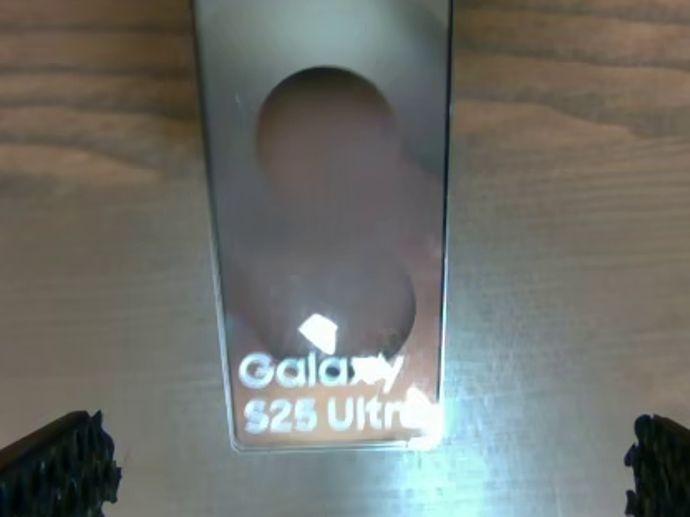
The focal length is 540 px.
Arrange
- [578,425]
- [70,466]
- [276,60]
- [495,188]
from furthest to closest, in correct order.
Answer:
[578,425] > [495,188] > [276,60] > [70,466]

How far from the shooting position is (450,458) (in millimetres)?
214

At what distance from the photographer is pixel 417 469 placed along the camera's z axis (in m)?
0.21

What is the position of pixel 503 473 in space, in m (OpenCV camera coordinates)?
(0.065, 0.088, 0.217)

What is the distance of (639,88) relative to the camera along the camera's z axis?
0.570 ft

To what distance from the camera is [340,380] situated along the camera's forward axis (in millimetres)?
190

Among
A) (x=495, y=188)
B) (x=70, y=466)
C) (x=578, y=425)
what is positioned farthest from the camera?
(x=578, y=425)

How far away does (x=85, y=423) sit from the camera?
9.2 cm

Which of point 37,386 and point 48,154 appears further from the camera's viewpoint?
point 37,386

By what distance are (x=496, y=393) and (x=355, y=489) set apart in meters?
0.07

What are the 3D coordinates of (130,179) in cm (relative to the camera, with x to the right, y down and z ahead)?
(-6.9, -2.5, 17.9)

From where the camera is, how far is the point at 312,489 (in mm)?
216

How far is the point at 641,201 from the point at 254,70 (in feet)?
0.46

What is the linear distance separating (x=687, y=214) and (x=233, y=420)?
0.18 metres

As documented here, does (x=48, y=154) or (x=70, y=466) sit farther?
(x=48, y=154)

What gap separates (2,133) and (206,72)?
0.07 metres

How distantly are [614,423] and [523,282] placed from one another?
0.250 ft

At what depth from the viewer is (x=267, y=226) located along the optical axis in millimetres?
174

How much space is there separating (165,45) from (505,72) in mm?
107

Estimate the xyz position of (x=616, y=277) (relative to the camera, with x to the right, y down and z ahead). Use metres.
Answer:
(0.101, 0.007, 0.193)

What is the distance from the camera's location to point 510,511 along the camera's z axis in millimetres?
223

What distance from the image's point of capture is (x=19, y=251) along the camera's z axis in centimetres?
18.5

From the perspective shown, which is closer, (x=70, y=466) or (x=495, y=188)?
(x=70, y=466)
